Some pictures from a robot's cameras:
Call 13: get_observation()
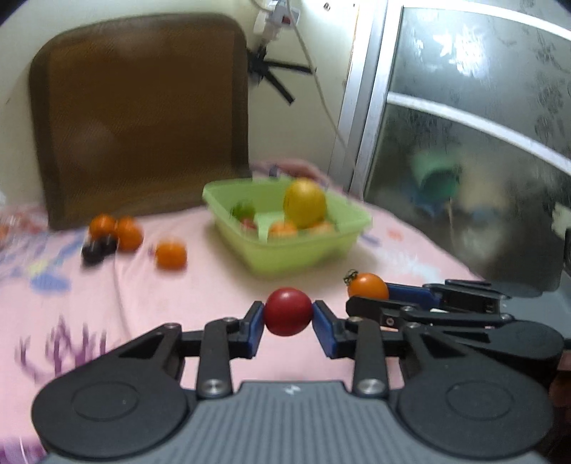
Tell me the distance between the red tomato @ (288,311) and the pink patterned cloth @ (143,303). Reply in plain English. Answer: From the red tomato @ (288,311) to the pink patterned cloth @ (143,303) it is 0.147 m.
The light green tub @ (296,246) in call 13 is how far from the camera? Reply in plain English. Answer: The light green tub @ (296,246) in call 13 is at a depth of 0.248 m.
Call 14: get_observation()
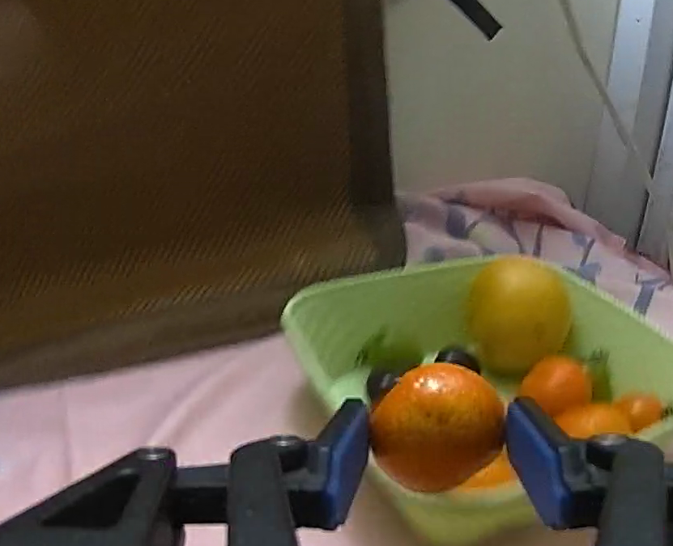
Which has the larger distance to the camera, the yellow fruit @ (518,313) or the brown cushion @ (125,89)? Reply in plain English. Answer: Comparing the yellow fruit @ (518,313) with the brown cushion @ (125,89), the object at greater depth is the brown cushion.
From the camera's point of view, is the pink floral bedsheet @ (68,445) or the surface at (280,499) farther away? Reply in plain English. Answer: Out of the surface at (280,499) and the pink floral bedsheet @ (68,445), the one further from the camera is the pink floral bedsheet @ (68,445).
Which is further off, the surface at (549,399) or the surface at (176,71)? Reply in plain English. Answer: Of the two, the surface at (549,399) and the surface at (176,71), the farther is the surface at (176,71).
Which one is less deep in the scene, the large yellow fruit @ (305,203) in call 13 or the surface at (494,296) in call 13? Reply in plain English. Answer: Of the large yellow fruit @ (305,203) in call 13 and the surface at (494,296) in call 13, the camera is closer to the surface at (494,296) in call 13.
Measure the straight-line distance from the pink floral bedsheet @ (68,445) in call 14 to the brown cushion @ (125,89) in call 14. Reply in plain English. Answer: Straight-line distance, the pink floral bedsheet @ (68,445) in call 14 to the brown cushion @ (125,89) in call 14: 0.212 m.
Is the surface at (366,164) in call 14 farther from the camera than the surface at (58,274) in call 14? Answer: yes
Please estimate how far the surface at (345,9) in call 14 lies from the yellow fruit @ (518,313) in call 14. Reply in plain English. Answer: Measured point to point, the surface at (345,9) in call 14 and the yellow fruit @ (518,313) in call 14 are 0.239 m apart.
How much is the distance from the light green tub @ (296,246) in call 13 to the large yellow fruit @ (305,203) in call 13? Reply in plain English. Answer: The large yellow fruit @ (305,203) in call 13 lies at a distance from the light green tub @ (296,246) in call 13 of about 0.105 m.
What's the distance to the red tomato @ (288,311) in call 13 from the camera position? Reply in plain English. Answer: The depth at the red tomato @ (288,311) in call 13 is 0.135 m.
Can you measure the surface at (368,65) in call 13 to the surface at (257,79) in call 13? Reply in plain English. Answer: From the surface at (368,65) in call 13 to the surface at (257,79) in call 13 it is 0.282 m.
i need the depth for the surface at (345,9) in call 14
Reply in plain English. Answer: The surface at (345,9) in call 14 has a depth from the camera of 0.389 m.
